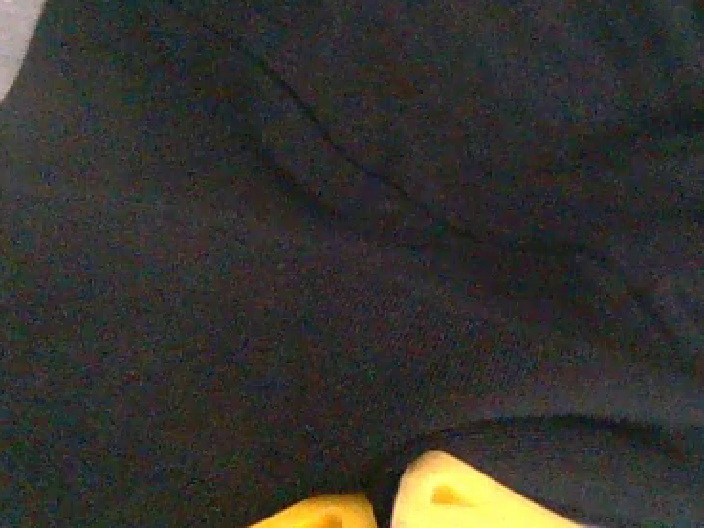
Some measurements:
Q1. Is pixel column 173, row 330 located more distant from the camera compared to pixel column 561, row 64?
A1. No.

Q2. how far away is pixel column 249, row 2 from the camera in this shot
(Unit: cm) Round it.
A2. 20 cm.

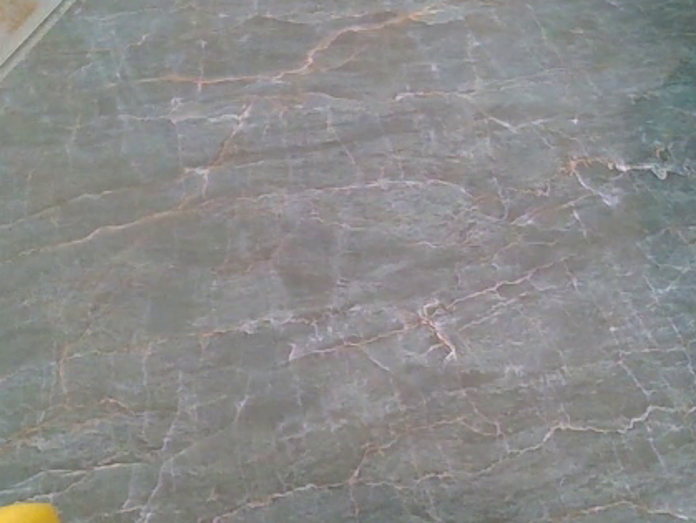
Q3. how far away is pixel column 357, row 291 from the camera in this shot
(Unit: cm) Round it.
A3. 21 cm.

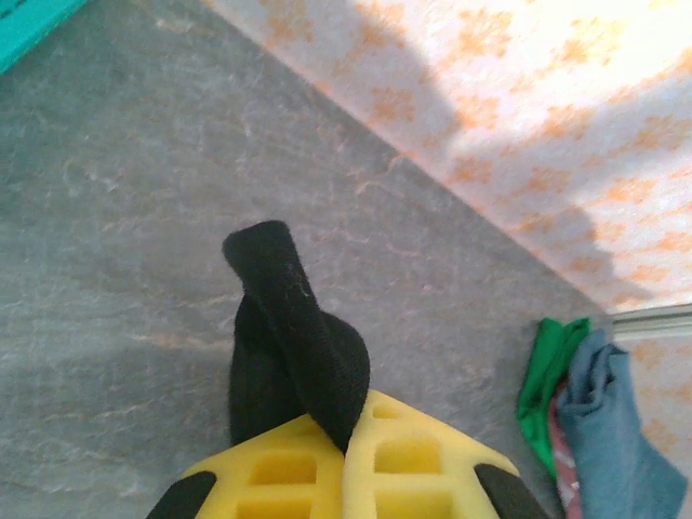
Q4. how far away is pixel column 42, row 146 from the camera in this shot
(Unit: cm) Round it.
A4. 30 cm.

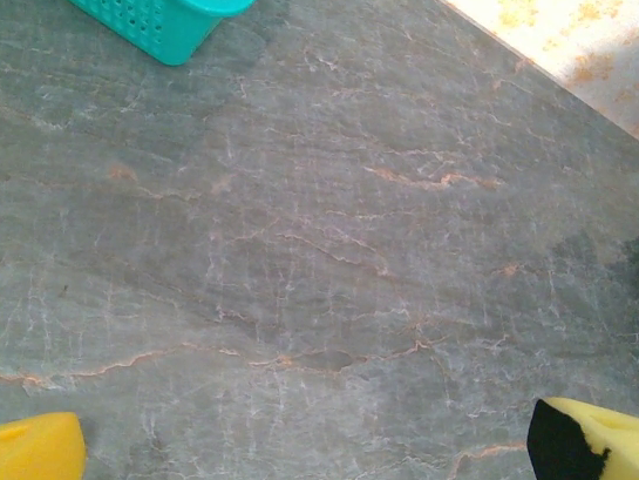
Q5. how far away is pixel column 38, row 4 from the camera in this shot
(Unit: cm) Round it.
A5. 34 cm.

